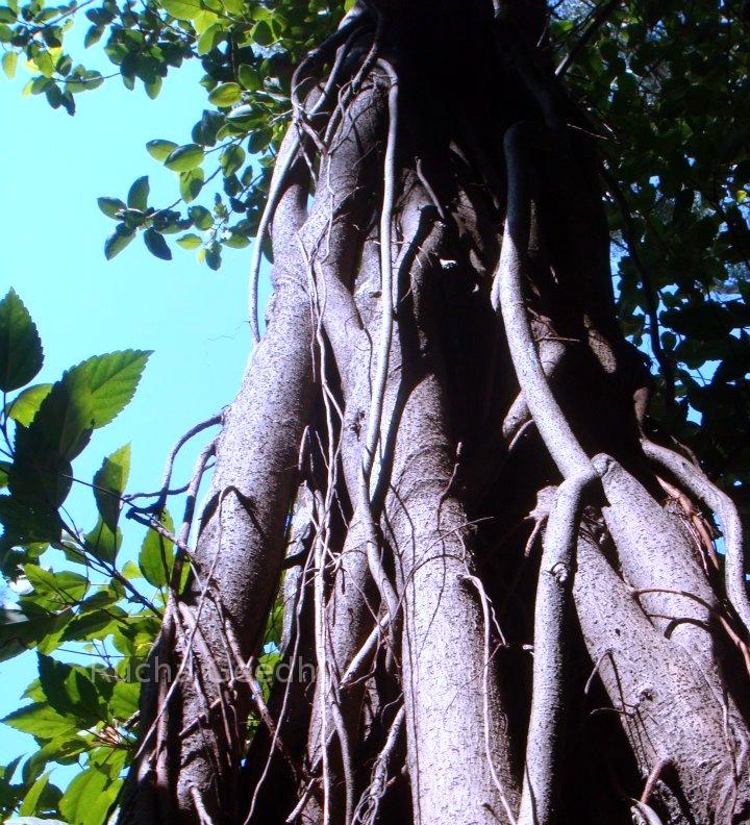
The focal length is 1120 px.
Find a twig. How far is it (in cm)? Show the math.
Position in the image: (172, 460)
Endpoints: (144, 511), (219, 413)
Apparent size = sqrt((219 - 144)^2 + (511 - 413)^2) = 123 px
Real size ≈ 26.8 cm
Depth = focal length * real size / apparent size = 1120 * 26.8 / 123 = 244.0 cm
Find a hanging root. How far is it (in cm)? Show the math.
Position in the image: (292, 157)
Endpoints: (254, 342), (357, 4)
Apparent size = sqrt((357 - 254)^2 + (342 - 4)^2) = 353 px
Real size ≈ 94.3 cm
Depth = focal length * real size / apparent size = 1120 * 94.3 / 353 = 299.2 cm
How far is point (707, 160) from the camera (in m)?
3.350
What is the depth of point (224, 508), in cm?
220.8
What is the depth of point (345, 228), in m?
2.675
